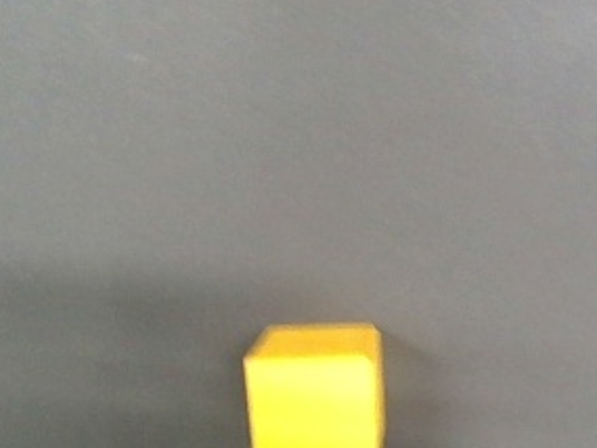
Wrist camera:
From the look of it, the block @ <319, 396> is thirteen inches from the camera.
The camera depth at the point at <260, 189> is fourteen inches.
The point at <306, 132> lies at a distance from the block @ <319, 396> of about five inches.
Going straight from the point at <352, 187> to the point at <455, 178> covers two inches.
In camera coordinates, the point at <17, 405> has a depth of sixteen inches.
The point at <453, 220> has a depth from the camera of fourteen inches.
A straight line from the point at <17, 405> to the point at <453, 220> would be nine inches long.
